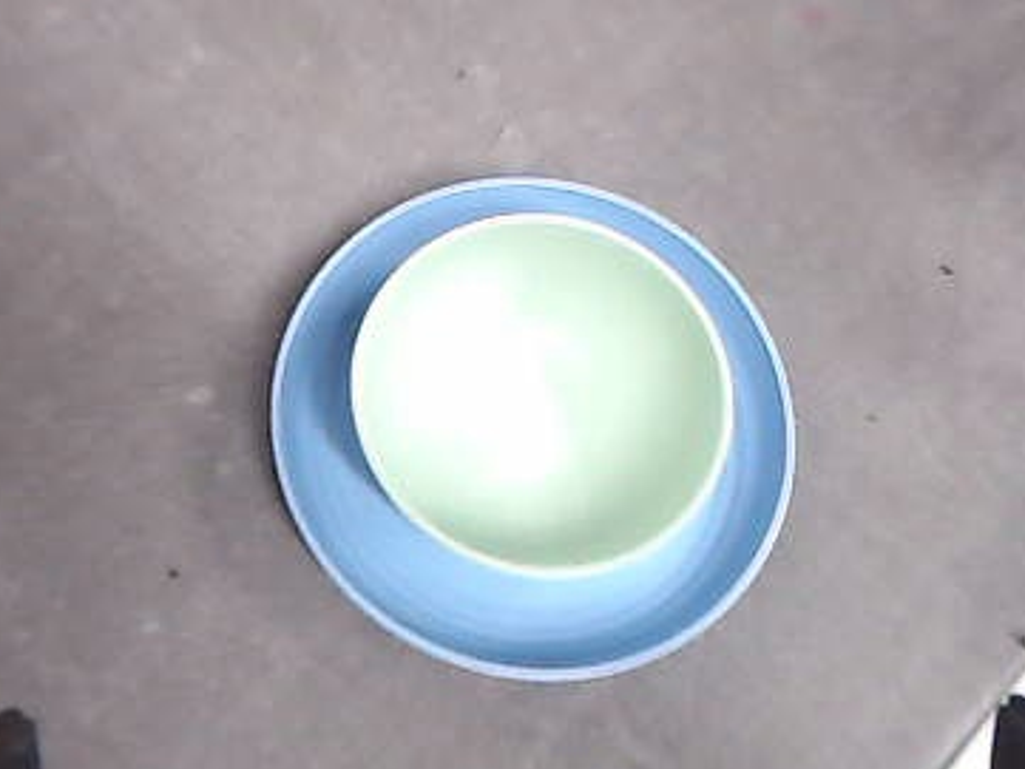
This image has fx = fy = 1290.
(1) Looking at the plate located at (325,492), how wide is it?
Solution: 200 millimetres
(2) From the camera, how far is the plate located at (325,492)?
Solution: 479 millimetres
